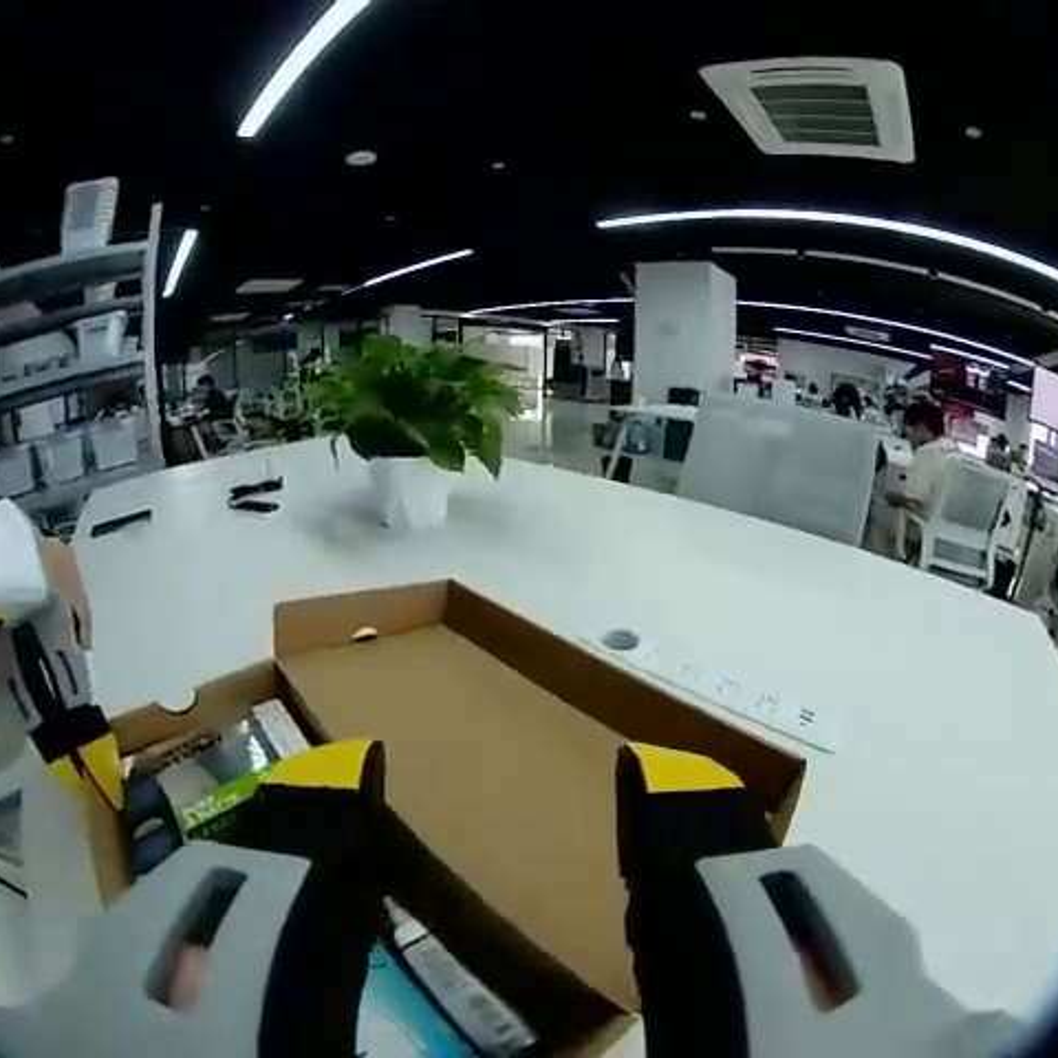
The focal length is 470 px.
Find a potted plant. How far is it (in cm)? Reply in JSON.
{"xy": [408, 419], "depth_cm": 68.3}
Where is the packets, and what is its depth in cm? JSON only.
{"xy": [219, 781], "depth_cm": 20.9}
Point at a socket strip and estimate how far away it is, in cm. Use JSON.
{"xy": [726, 686], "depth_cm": 38.7}
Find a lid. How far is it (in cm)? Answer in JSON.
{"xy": [503, 739], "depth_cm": 25.4}
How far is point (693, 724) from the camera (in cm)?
23.9
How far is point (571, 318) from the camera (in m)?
5.090
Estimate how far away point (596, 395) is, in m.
5.283
